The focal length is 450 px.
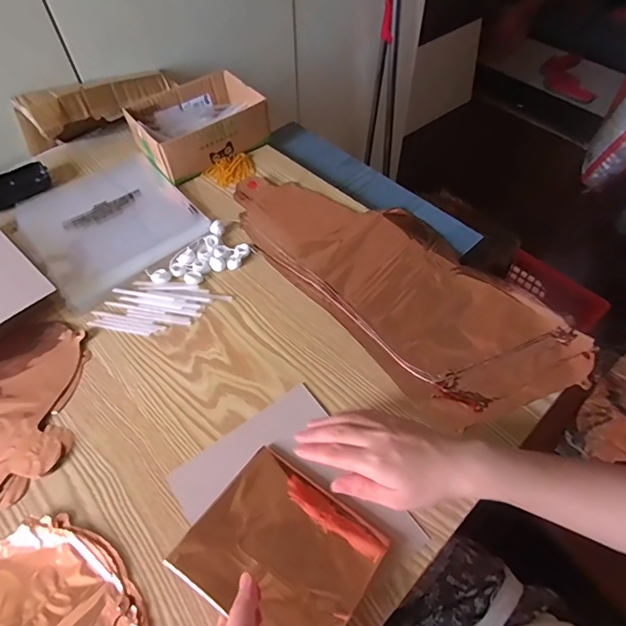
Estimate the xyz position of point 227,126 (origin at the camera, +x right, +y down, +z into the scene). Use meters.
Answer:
(-0.128, -0.278, 0.678)

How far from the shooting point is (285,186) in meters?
0.67

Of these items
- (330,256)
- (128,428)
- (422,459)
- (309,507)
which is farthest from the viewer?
(330,256)

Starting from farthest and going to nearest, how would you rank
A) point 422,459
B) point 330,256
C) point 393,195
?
point 393,195
point 330,256
point 422,459

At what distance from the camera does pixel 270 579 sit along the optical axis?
1.174 ft

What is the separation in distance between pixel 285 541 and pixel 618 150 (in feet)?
7.01

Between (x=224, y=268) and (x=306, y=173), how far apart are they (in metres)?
0.21

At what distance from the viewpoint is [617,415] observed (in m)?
0.83

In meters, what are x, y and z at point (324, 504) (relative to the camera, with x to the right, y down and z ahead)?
(0.011, 0.177, 0.420)

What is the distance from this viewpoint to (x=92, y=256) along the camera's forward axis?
60.4cm

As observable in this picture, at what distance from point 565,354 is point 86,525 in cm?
52.9

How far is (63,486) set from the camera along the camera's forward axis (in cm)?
43.8

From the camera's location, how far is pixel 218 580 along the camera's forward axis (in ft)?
1.17

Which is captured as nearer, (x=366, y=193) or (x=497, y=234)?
(x=366, y=193)

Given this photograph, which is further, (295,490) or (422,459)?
(295,490)

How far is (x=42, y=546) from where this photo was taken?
40.1 cm

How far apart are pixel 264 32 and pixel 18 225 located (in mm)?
617

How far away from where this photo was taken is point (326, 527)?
1.325 feet

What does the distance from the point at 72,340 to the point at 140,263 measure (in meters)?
0.13

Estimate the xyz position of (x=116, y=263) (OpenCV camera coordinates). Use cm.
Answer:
(-26.0, -6.5, 59.9)

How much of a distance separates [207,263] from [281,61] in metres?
0.63

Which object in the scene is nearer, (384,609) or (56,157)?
(384,609)

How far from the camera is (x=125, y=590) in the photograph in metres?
0.39
